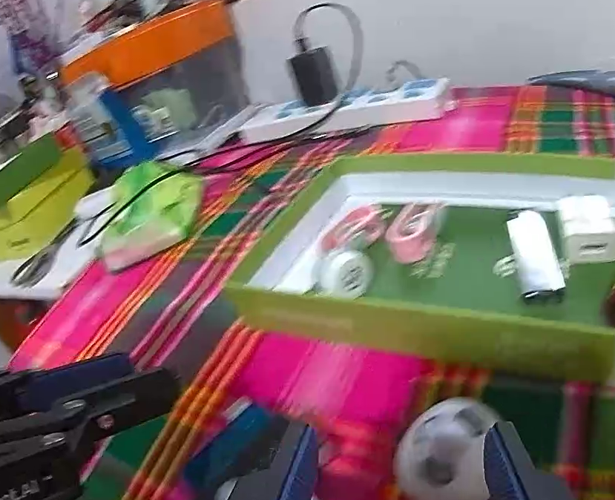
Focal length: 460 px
From the look of it, the point at (363, 50) is 66.4 cm from the camera.
When the point at (518, 369) and the point at (583, 103) are compared by distance to the camera, the closer is the point at (518, 369).
Of the two, the point at (515, 366) and the point at (165, 25), the one nearest the camera is the point at (515, 366).
Of the two, the point at (61, 133) and the point at (526, 30), the one nearest the camera is the point at (526, 30).
As the crow flies, the point at (526, 30) to the point at (518, 369) is 54.8 cm.
